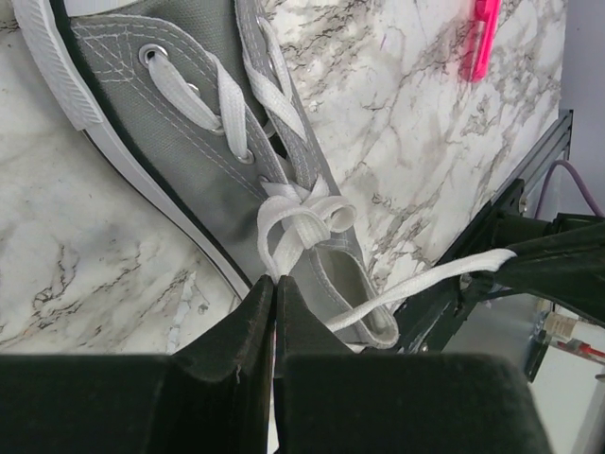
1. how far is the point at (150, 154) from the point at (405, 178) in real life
About 242 mm
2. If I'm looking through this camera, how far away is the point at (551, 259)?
About 171 mm
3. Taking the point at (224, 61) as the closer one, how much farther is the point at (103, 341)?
About 39 mm
